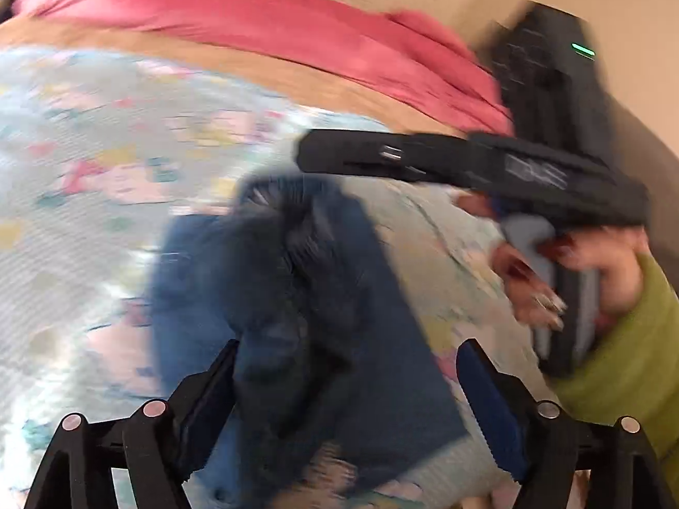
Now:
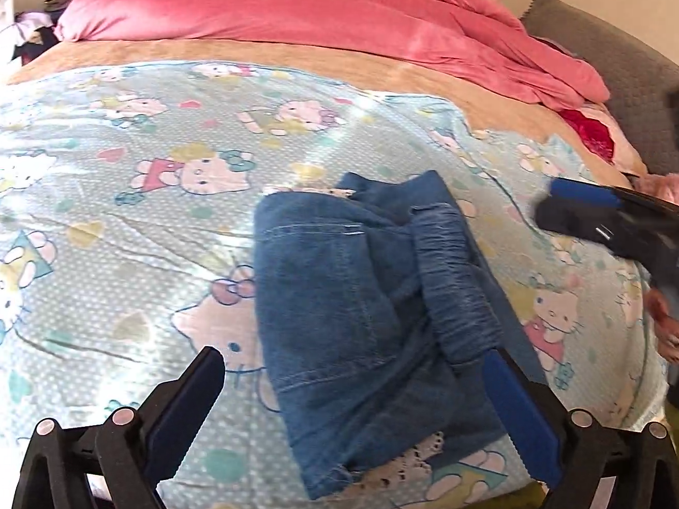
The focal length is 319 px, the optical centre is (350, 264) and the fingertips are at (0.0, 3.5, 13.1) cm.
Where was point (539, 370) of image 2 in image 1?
[451, 400]
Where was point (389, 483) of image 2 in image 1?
out of view
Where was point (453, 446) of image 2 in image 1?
[364, 477]
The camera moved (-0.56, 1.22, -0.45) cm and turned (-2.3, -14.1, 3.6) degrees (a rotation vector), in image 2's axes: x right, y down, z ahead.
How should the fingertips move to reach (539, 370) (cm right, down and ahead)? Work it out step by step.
In image 1: (451, 400)
Lens distortion: too large to triangulate
Estimated depth ~ 20.6 cm
Right of the camera ~ 14.6 cm
Down from the camera ~ 8.2 cm
From the fingertips = (right, down, depth) - fingertips = (14.6, 8.2, 20.6) - (0.0, 3.5, 13.1) = (14.6, 4.7, 7.5) cm
Between the fingers? no
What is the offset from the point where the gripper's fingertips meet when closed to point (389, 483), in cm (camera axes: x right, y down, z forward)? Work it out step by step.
In image 1: out of view, so can't triangulate
Estimated depth ~ 14.8 cm
Right of the camera ~ 2.2 cm
Down from the camera ~ 12.4 cm
From the fingertips = (right, down, depth) - fingertips = (2.2, 12.4, 14.8) - (0.0, 3.5, 13.1) = (2.2, 8.9, 1.7) cm
Between the fingers? no
